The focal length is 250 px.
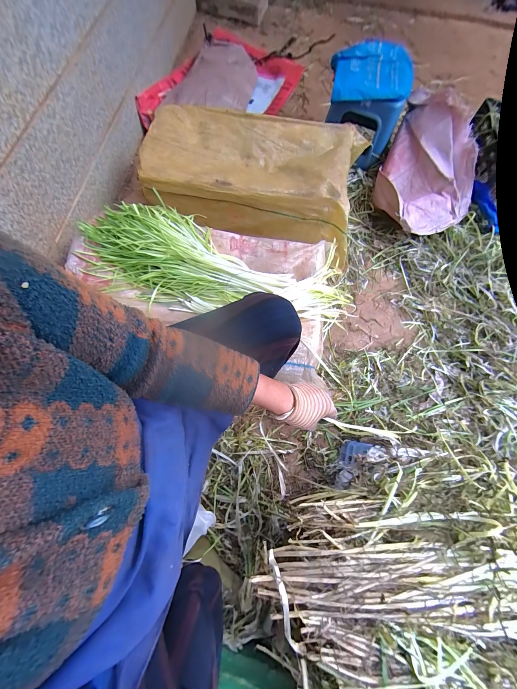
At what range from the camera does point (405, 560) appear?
41.8 centimetres

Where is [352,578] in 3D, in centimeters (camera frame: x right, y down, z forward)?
(15.4, 38.4, 40.6)

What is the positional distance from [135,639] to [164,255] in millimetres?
678

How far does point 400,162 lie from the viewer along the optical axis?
3.339 ft

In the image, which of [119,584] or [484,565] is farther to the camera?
[484,565]

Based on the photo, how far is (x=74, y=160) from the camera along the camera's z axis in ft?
2.39

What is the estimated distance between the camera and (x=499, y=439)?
72.0 cm

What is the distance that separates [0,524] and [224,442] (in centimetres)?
60.3

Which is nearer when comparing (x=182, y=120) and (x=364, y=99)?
(x=182, y=120)

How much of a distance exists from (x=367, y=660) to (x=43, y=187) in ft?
3.94

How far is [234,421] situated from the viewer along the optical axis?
0.75 m

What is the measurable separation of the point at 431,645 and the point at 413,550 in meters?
0.14

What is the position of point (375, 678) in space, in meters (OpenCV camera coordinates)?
(0.181, 0.516, 0.382)

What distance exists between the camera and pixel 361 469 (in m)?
0.53

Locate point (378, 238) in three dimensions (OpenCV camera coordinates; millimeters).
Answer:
(500, -441, 1031)

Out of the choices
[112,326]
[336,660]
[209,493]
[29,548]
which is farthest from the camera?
[209,493]

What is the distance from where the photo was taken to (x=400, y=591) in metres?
0.39

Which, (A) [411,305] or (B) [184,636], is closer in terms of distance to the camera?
(B) [184,636]

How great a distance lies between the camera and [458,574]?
0.40 meters

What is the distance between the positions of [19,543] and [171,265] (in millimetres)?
589

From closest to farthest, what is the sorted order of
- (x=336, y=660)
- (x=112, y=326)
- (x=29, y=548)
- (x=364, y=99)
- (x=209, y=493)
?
1. (x=29, y=548)
2. (x=112, y=326)
3. (x=336, y=660)
4. (x=209, y=493)
5. (x=364, y=99)

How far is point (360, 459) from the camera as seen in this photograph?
0.53 m

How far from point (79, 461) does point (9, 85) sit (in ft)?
2.65
